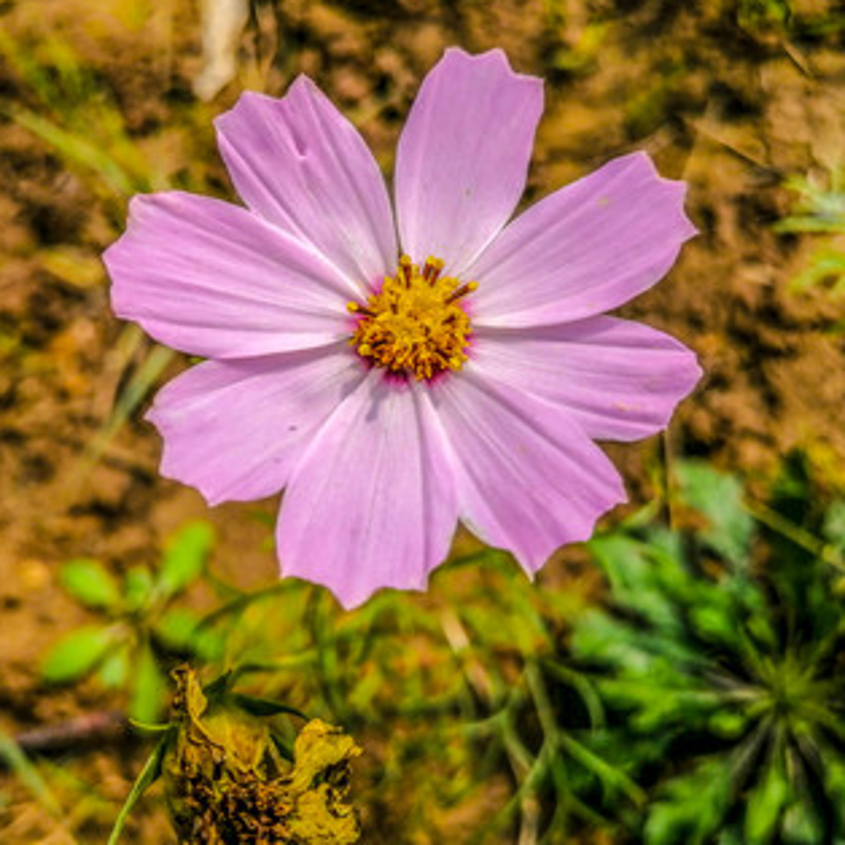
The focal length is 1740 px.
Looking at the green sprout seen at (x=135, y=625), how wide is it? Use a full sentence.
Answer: A gripper closing on the green sprout seen at (x=135, y=625) needs an opening of about 1.3 in.
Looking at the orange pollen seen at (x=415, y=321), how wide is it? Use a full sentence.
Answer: A gripper closing on the orange pollen seen at (x=415, y=321) needs an opening of about 0.5 in.
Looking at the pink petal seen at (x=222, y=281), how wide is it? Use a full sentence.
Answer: A gripper closing on the pink petal seen at (x=222, y=281) needs an opening of about 0.7 in.
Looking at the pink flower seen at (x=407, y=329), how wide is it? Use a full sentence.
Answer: A gripper closing on the pink flower seen at (x=407, y=329) needs an opening of about 2.7 in.
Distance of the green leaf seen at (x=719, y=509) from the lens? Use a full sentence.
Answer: From where the picture was taken, the green leaf seen at (x=719, y=509) is about 10.5 in away.
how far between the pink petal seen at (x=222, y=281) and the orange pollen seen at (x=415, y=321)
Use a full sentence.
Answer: A straight line from the pink petal seen at (x=222, y=281) to the orange pollen seen at (x=415, y=321) would be 1.0 in long.
